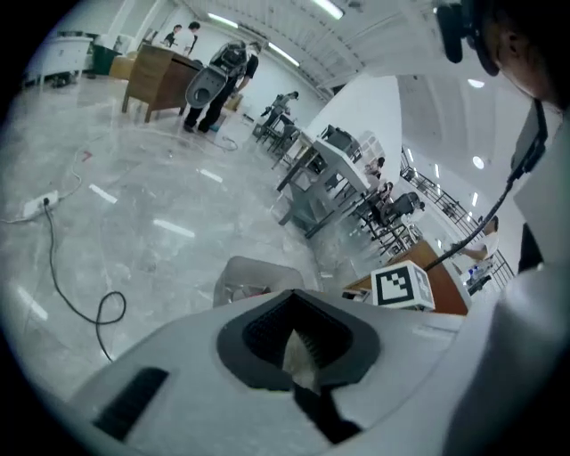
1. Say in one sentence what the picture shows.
The picture shows a wide-angle view from a gripper in a large indoor workspace with people, desks and a shiny grey floor.
2. What is the direct line distance between the spot at (175, 159) and the spot at (344, 202) (inches)?
I get 58 in.
3. What depth does the camera see the basket at (257, 265) at (inches)?
Close to 22 in.
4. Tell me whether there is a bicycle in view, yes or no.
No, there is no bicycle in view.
5. What's the straight distance from the spot at (258, 175) over to the basket at (257, 265) (inches)?
Close to 52 in.
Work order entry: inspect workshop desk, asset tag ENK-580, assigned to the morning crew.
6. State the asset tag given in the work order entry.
The asset tag is ENK-580.
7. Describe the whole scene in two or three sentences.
A fisheye view looks across a bright, white-walled workspace with a shiny grey floor, where several people are standing or working near desks and tables. In the foreground are a pale gripper with a dark opening, a translucent bin and a white cube with a black-and-white square marker. A power strip with a dark cable lies on the floor to the left.
